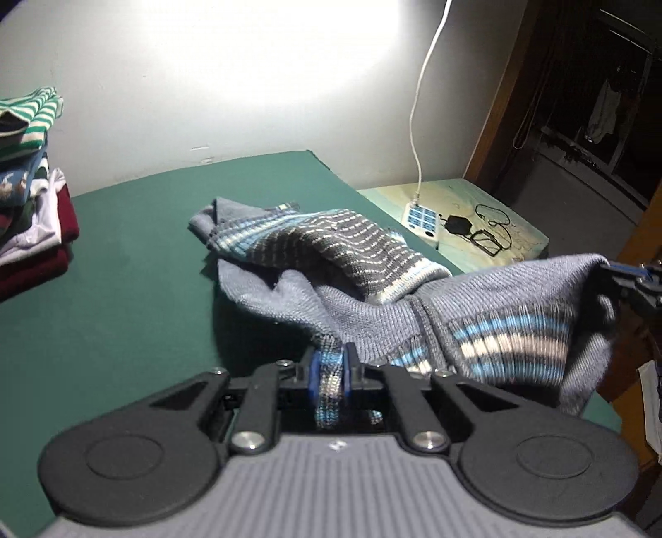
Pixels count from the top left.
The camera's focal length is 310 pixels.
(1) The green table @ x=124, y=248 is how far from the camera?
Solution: 308 millimetres
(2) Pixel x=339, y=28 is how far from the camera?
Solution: 496 millimetres
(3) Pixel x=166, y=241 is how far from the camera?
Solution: 337 millimetres
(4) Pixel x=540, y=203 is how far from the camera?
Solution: 2025 millimetres
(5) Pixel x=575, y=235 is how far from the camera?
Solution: 1866 millimetres
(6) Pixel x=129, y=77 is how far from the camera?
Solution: 322 millimetres
